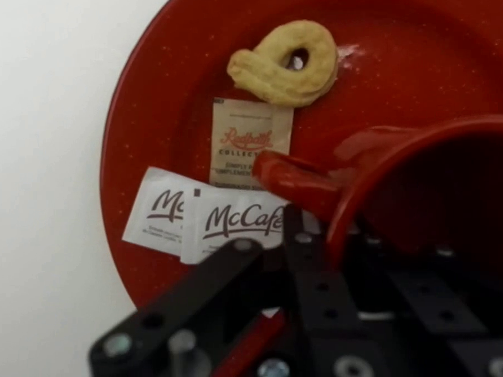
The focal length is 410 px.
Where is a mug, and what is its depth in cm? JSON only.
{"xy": [474, 210], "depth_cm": 18.3}
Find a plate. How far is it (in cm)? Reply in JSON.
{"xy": [429, 56], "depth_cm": 21.1}
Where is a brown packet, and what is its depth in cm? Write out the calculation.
Location: (249, 135)
Edges: (246, 189), (254, 101)
Size in the image = √((254 - 246)² + (189 - 101)²) = 88 px
Actual size ≈ 4.8 cm
Distance = focal length · actual size / size in the image = 410 · 4.8 / 88 = 22.4 cm
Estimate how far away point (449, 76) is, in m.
0.213
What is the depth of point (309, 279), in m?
0.100
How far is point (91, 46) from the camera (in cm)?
21.9
